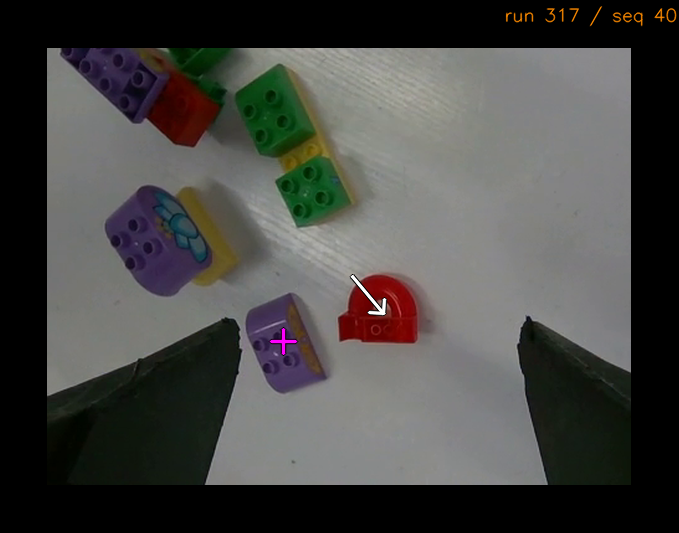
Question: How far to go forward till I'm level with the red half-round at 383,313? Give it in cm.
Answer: around 9.5 cm

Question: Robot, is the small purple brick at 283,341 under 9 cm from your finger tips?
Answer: nope

